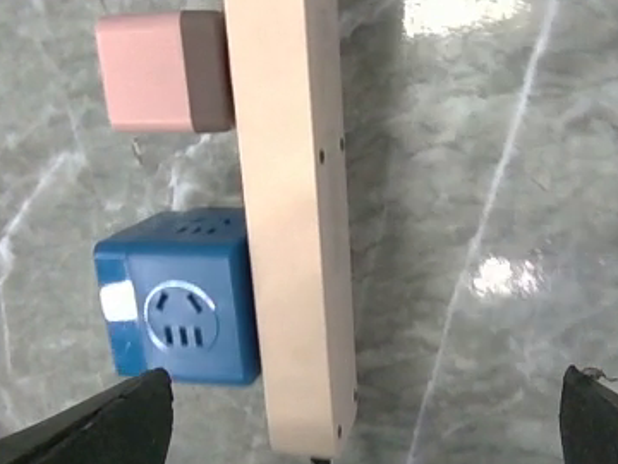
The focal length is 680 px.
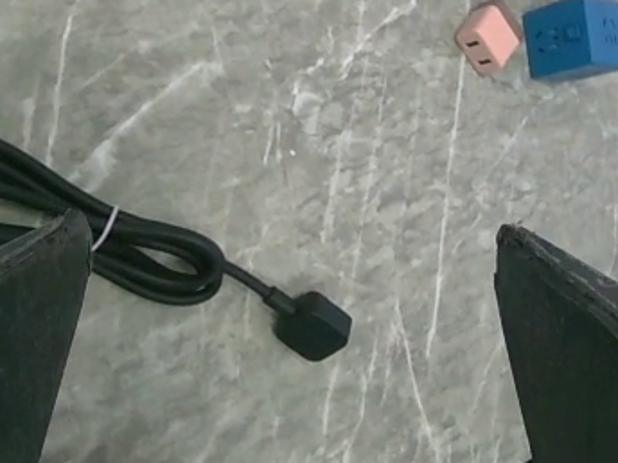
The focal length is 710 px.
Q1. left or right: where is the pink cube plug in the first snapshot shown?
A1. Left.

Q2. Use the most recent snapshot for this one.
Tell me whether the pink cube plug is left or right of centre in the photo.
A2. Right.

